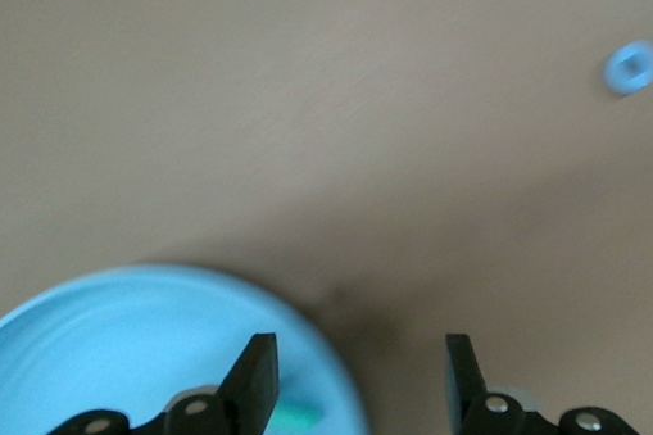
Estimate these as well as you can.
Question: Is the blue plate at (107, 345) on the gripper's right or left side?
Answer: left

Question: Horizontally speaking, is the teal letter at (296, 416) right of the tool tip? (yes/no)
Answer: no

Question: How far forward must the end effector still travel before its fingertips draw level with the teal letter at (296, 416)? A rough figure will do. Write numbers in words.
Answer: six centimetres

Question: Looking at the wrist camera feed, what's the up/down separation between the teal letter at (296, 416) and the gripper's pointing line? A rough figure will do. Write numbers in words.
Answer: down six centimetres

